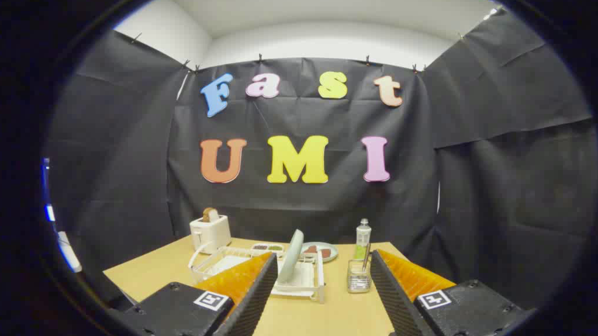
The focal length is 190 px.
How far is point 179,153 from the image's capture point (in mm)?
1086

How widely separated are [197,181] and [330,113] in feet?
3.157

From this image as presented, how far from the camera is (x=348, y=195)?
1.030m

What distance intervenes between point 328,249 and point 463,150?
0.925 meters

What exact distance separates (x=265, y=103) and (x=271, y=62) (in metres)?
0.396

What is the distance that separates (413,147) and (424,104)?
1.285ft

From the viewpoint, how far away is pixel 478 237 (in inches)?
20.64

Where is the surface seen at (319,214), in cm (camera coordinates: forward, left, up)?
(102.9, -11.1, -30.2)

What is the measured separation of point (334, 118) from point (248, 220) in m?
0.866

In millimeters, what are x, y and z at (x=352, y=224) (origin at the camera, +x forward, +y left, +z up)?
(1007, -300, -369)

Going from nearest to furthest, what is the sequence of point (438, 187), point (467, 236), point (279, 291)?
point (279, 291), point (467, 236), point (438, 187)

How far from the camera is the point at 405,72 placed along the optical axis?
1058 mm

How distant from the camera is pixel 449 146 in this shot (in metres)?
0.847

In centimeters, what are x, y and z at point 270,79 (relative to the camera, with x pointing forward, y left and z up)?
(111.4, 20.9, 67.1)

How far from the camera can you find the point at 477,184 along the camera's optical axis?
60.6 cm

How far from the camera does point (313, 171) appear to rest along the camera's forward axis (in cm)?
106.4

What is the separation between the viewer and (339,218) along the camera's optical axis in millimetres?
1016

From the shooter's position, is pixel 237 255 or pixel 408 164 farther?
pixel 408 164

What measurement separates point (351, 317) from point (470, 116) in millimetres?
1108

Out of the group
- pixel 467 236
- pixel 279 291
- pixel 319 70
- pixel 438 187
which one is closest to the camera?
pixel 279 291

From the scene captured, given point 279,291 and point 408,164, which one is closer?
point 279,291

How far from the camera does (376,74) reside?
109.1 centimetres

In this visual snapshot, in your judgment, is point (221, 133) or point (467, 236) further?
point (221, 133)
